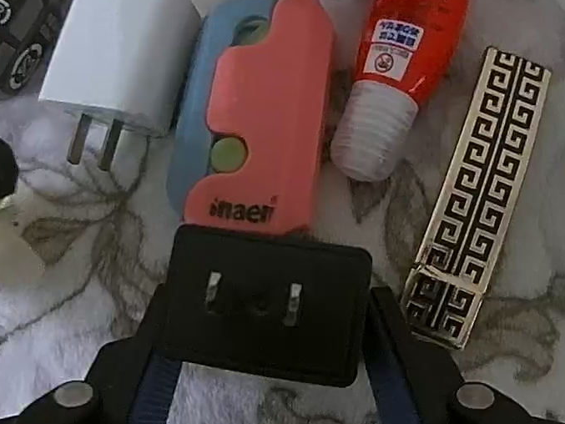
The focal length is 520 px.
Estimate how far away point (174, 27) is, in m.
0.149
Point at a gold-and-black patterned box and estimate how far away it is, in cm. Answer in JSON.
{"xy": [489, 177], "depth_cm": 12.2}
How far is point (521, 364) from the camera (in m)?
0.120
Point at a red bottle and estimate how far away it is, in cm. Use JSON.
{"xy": [414, 43], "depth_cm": 13.2}
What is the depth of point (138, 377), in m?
0.082
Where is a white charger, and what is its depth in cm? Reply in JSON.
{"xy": [122, 60], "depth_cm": 14.4}
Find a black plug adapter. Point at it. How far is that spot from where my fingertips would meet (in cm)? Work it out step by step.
Where the fingertips would meet: at (272, 304), depth ≈ 12.9 cm
Black plug adapter: at (272, 306), depth ≈ 8.9 cm
Ahead = object depth - fingertip depth = 8.9 - 12.9 = -4.0 cm
Right of the fingertips ≈ 0.0 cm
Down from the fingertips ≈ -1.1 cm
Distance = sqrt(ahead^2 + right^2 + down^2) = sqrt((-4.0)^2 + 0.0^2 + (-1.1)^2) = 4.1 cm
